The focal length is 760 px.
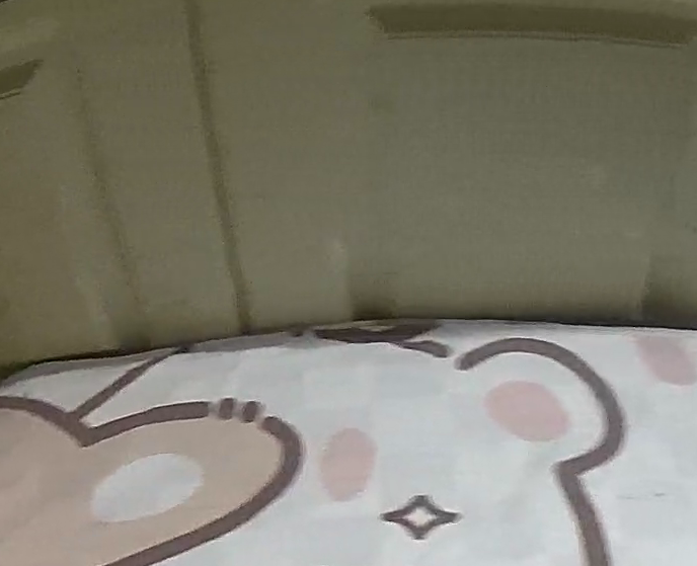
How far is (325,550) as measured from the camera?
348 millimetres

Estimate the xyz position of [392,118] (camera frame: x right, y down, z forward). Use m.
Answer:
(0.021, -0.090, 0.408)

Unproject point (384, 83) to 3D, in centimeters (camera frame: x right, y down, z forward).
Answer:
(1.5, -10.8, 39.7)

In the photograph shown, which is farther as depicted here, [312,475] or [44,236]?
[44,236]

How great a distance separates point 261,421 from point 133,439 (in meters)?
0.079

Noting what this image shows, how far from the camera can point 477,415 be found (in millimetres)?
411

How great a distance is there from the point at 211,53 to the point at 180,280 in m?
0.151

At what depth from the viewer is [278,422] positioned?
1.388 feet

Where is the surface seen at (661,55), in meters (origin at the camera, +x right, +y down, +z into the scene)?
(0.157, -0.131, 0.372)

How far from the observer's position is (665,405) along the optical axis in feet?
1.337

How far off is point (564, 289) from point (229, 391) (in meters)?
0.216

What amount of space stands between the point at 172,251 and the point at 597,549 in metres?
0.301

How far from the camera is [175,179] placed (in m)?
0.433

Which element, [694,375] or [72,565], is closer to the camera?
[72,565]

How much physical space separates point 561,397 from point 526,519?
0.299ft

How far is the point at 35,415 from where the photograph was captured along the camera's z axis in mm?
459

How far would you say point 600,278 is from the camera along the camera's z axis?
0.461 metres

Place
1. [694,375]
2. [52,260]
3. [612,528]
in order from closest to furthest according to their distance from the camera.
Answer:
[612,528] < [694,375] < [52,260]

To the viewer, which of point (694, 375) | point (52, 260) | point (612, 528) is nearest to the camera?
point (612, 528)

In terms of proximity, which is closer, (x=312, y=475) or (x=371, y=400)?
(x=312, y=475)

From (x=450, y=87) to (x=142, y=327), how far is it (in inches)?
9.81

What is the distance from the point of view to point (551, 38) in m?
0.374

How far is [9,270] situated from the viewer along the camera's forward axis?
46.6 cm
